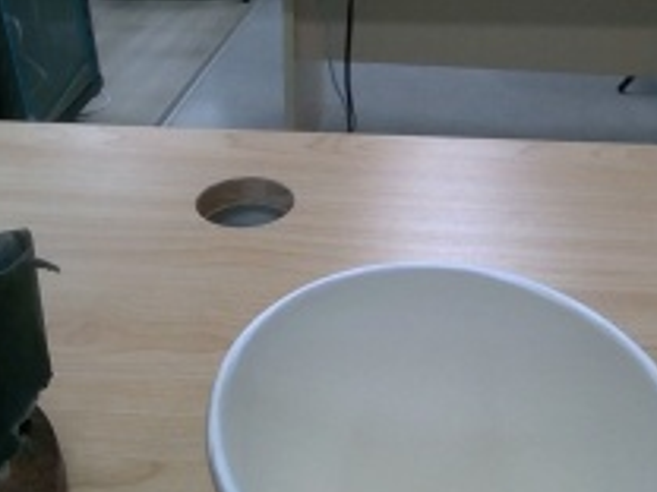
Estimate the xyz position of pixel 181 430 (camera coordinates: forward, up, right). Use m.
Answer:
(0.226, -0.060, -0.048)

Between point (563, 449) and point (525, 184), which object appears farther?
point (525, 184)

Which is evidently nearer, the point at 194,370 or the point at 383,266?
the point at 383,266

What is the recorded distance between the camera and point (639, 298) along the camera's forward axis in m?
0.285

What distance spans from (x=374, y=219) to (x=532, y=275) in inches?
3.13

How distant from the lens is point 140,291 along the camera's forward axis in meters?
0.286

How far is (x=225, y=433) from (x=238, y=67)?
2341 millimetres

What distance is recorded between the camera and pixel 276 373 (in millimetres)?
135

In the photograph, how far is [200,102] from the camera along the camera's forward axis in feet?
6.870

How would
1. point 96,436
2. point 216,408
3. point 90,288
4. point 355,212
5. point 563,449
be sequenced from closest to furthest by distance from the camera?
point 216,408 < point 563,449 < point 96,436 < point 90,288 < point 355,212

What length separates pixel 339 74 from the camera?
1688mm

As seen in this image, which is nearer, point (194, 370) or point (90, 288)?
point (194, 370)

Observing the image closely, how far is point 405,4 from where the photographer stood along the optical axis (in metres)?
1.397

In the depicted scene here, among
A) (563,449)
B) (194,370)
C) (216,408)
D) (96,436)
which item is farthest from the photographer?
(194,370)

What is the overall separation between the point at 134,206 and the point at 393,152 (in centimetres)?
14.8

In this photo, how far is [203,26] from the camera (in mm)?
2731

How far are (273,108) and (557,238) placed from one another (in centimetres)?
180.3

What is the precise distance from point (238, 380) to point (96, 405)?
13.2 cm

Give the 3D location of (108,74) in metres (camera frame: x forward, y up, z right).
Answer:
(2.294, 0.584, -0.744)

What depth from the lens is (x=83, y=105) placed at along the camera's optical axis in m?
1.989

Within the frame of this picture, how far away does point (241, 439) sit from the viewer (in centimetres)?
12.1

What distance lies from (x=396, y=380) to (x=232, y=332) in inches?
4.79

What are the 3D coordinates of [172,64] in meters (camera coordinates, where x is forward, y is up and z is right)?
(2.378, 0.638, -0.549)
